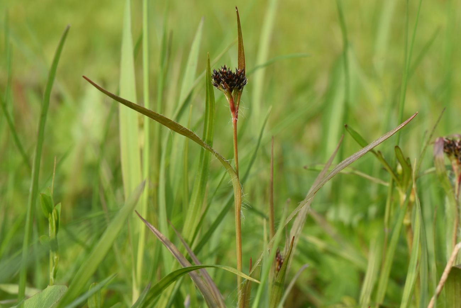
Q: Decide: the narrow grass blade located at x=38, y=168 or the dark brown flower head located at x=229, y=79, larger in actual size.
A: Measured along its longest side, the larger of the narrow grass blade located at x=38, y=168 and the dark brown flower head located at x=229, y=79 is the narrow grass blade.
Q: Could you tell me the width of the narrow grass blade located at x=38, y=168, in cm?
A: Width-wise, the narrow grass blade located at x=38, y=168 comes in at 0.3 centimeters.
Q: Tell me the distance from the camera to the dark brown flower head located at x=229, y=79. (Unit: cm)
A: Seen from the camera, the dark brown flower head located at x=229, y=79 lies at a depth of 25.8 centimeters.
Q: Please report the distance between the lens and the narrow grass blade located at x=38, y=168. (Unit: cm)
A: In this image, the depth of the narrow grass blade located at x=38, y=168 is roughly 29.5 centimeters.
